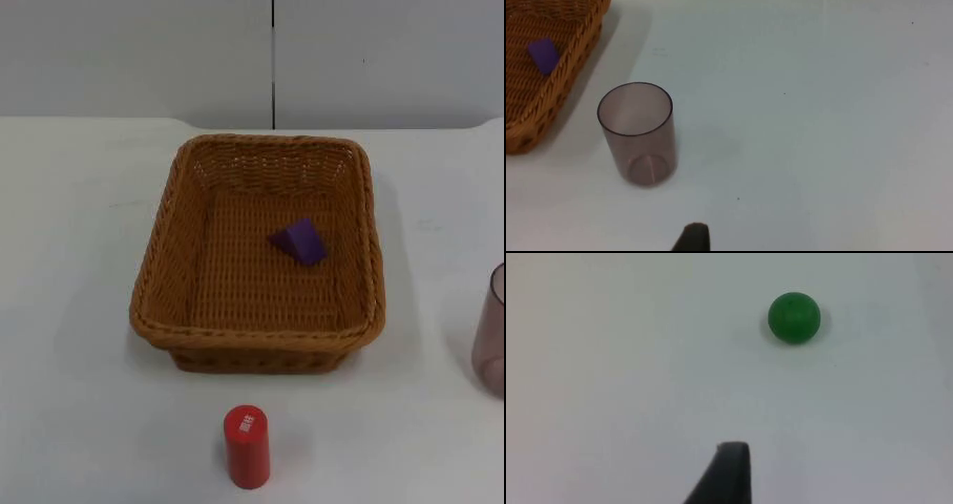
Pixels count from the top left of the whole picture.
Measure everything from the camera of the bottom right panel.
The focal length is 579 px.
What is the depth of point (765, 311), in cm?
51.9
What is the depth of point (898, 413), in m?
0.441
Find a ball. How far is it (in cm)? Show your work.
Location: (794, 318)
Edge pixels: (767, 318), (821, 318)
Apparent span = 821 − 767 = 54 px
Actual span ≈ 4.4 cm
Depth = focal length × actual span / apparent span = 579 × 4.4 / 54 = 47.2 cm
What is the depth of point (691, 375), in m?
0.480
